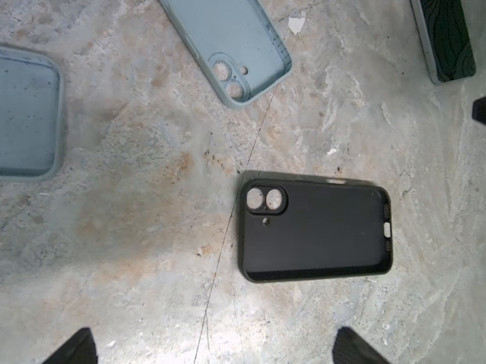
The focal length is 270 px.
- Should you shift left or right to be lined up with the black phone case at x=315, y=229?
- right
